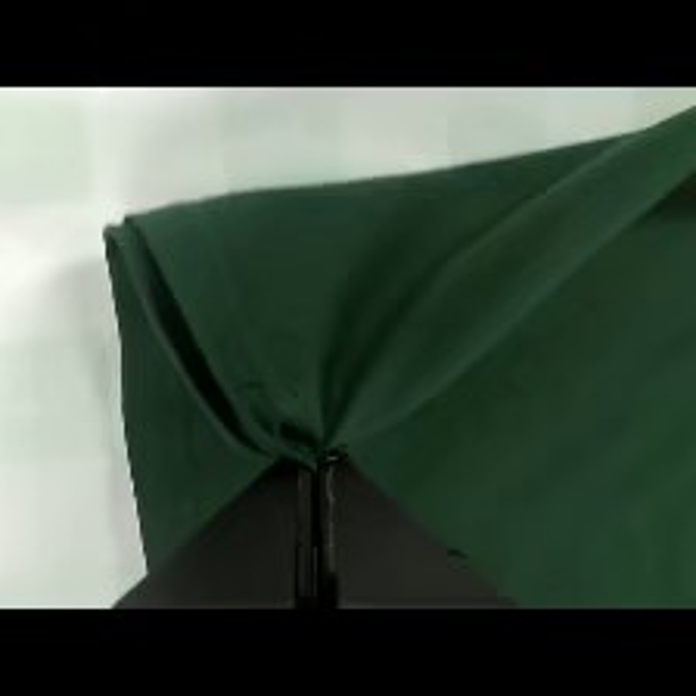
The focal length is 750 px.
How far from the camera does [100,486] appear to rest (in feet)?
0.769

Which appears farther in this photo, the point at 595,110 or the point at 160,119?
the point at 595,110

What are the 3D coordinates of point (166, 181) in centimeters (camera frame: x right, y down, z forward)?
(-4.7, -5.3, 22.3)

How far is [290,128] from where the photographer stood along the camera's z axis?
0.764 feet

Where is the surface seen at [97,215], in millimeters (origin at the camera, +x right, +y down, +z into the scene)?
(-66, -42, 218)

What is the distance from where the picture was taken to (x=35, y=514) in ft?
0.751

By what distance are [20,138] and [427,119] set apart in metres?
0.127

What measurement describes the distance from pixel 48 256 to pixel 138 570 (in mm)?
105

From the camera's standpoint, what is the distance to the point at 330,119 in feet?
0.777

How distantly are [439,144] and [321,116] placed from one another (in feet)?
0.142

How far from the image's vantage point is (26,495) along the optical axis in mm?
227

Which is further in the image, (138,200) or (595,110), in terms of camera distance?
(595,110)

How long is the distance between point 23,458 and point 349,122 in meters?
0.145

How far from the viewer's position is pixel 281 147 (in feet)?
0.765

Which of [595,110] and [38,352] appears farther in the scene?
[595,110]

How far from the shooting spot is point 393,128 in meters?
0.245

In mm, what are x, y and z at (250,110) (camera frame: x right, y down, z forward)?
(-23, -76, 227)

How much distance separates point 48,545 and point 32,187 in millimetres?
109

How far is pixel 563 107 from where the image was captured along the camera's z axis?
0.267 meters

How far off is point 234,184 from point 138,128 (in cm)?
3.2

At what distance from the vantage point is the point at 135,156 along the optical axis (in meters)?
0.218
